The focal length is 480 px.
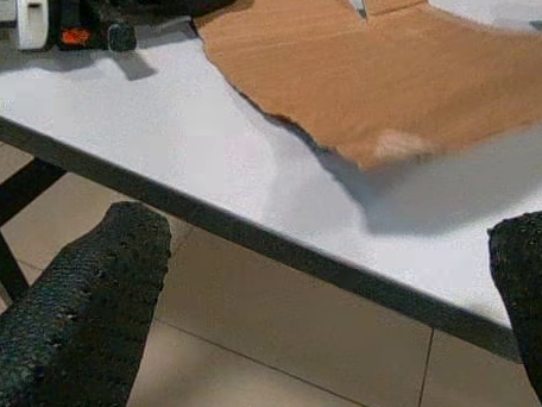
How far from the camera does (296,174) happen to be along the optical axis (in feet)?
0.63

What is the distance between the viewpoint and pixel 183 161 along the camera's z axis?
19.5 centimetres

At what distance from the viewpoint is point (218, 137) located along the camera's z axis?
0.672ft

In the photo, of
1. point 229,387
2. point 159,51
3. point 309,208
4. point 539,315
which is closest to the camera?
point 539,315

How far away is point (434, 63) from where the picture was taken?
0.25 metres

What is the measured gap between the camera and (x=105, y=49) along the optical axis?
242 millimetres

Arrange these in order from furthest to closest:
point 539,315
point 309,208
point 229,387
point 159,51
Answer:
point 229,387
point 159,51
point 309,208
point 539,315

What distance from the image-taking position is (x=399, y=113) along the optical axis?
8.39 inches

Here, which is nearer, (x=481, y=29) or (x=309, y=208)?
(x=309, y=208)

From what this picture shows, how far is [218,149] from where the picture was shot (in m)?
0.20

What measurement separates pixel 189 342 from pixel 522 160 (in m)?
0.80

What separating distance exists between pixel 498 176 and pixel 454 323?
70mm

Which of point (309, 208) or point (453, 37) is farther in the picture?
point (453, 37)

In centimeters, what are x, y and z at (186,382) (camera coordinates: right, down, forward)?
(-14.8, 31.1, 86.6)

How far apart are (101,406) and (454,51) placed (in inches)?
9.70

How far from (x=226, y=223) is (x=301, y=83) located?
0.282ft

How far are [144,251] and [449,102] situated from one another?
171mm

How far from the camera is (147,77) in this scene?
0.750ft

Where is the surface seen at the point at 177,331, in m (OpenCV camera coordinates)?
(-0.175, 0.238, 0.927)

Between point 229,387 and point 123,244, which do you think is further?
point 229,387

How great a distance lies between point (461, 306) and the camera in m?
0.16

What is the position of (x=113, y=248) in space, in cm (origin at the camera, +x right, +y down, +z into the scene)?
(-2.5, 0.7, 8.0)

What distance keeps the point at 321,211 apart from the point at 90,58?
0.14m
